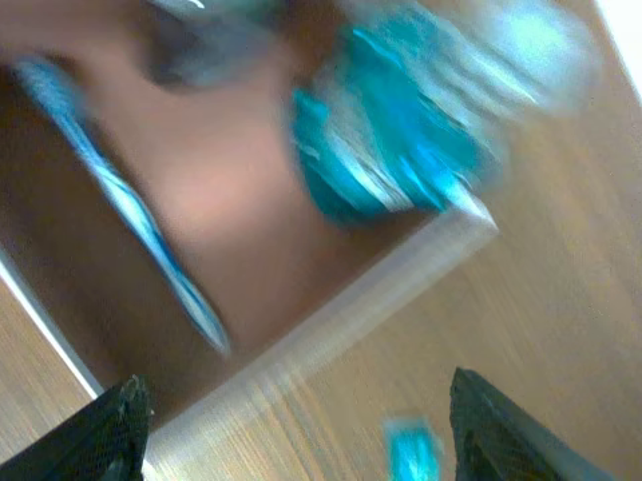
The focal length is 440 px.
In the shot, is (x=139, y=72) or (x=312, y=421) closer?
(x=139, y=72)

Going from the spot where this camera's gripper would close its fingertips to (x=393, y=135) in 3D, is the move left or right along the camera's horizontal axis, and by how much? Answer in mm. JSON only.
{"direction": "right", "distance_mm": 38}

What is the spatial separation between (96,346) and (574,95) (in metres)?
0.416

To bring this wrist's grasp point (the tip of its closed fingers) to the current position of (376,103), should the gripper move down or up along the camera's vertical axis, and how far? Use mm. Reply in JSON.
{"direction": "up", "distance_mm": 90}

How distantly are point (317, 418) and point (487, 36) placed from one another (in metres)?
0.321

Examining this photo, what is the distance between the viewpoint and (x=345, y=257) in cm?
29.9

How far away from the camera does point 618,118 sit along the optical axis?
1.330 ft

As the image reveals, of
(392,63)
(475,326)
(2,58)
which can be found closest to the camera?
(392,63)

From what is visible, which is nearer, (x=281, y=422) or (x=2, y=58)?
(x=2, y=58)

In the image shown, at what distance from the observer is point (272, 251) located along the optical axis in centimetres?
28.1

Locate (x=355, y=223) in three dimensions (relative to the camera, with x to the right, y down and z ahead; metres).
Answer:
(0.023, -0.011, 0.302)

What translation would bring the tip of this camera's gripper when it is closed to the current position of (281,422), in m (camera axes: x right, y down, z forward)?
(-0.018, 0.084, 0.185)

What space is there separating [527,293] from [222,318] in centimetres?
24.3

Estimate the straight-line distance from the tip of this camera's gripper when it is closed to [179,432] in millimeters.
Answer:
115

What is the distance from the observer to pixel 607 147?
1.309 ft

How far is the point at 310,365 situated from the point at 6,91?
0.246 m

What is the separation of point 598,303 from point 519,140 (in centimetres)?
15.5

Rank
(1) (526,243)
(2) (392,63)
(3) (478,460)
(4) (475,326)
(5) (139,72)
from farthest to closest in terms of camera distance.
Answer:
(1) (526,243) > (4) (475,326) > (5) (139,72) > (2) (392,63) > (3) (478,460)

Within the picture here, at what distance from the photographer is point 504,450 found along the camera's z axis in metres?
0.073

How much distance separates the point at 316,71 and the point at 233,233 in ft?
0.413

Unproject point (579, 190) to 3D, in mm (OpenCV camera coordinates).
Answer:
(218, -42, 384)

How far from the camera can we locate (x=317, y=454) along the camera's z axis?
287 mm

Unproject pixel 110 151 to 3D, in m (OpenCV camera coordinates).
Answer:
(-0.126, -0.053, 0.248)

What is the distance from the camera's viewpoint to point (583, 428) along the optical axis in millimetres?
372

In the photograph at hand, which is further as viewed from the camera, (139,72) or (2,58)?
(139,72)

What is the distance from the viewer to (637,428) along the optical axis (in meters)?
0.394

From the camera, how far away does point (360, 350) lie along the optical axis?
302mm
